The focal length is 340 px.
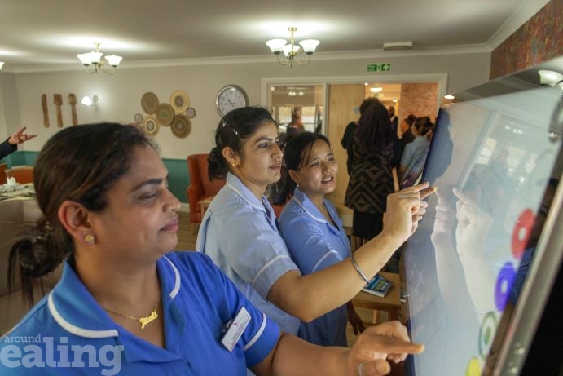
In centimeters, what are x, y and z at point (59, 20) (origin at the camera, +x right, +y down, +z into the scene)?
(-207, -156, 320)

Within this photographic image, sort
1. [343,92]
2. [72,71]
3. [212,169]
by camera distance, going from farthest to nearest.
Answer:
[72,71]
[343,92]
[212,169]

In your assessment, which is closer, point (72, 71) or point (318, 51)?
point (318, 51)

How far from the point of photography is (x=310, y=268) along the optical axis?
3.65ft

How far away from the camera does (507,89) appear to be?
555 millimetres

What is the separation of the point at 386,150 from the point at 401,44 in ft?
6.00

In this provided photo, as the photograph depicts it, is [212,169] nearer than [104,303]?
No

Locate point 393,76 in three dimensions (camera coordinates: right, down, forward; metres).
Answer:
(1.47, -1.46, 4.50)

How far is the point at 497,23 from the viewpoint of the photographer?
10.4ft

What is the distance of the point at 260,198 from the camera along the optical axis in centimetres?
123

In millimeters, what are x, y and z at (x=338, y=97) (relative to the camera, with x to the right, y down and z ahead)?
(825, -1309, 4973)

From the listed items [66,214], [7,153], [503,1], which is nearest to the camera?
[66,214]

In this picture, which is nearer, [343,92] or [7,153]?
[7,153]

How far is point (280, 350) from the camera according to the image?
0.92 meters

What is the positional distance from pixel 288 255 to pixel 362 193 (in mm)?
2083

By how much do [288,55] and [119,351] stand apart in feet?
12.0

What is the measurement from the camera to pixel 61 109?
6.31 meters

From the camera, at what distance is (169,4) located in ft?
8.91

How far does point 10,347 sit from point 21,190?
3.87 metres

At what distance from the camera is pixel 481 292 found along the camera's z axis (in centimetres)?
46

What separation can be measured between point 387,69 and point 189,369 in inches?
179

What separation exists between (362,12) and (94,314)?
2969mm

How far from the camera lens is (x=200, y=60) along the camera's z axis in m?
5.27
